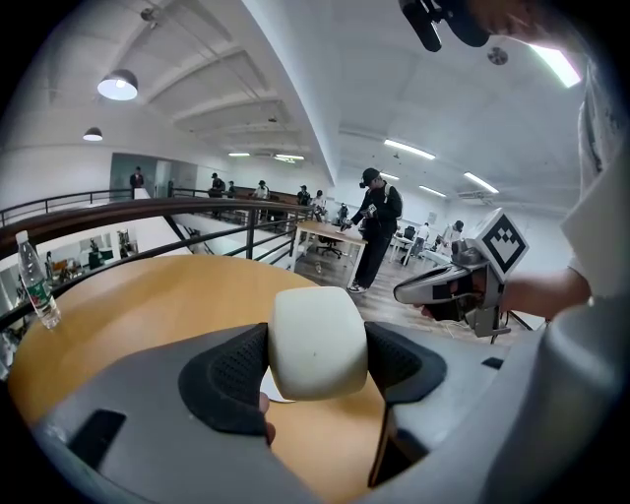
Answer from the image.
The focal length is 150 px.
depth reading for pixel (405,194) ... 6.0 m
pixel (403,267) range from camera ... 3.9 m
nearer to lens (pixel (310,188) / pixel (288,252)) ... pixel (288,252)
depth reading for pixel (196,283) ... 0.4 m
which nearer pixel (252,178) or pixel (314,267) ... pixel (314,267)
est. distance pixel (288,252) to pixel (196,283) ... 2.1 m
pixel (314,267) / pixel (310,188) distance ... 4.7 m
